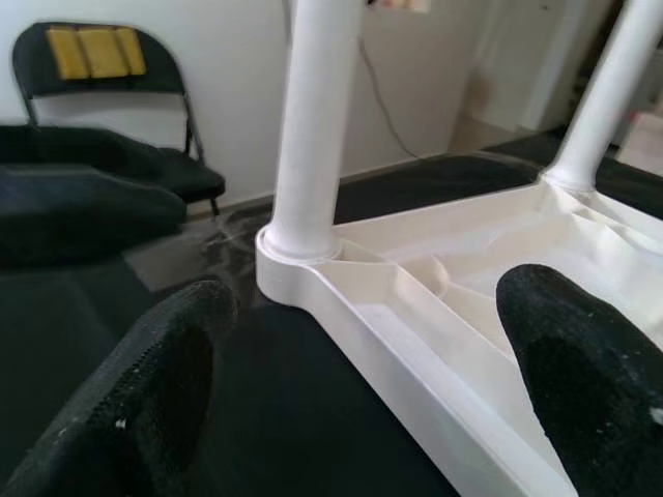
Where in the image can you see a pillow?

Pillow not visible.

camera-to-surface at column 572, row 176 minus camera-to-surface at column 298, row 192? Say it as you would aloud.

Eighteen centimetres.

Check if the black folding chair is closer to camera than the surface at column 356, row 315.

No.

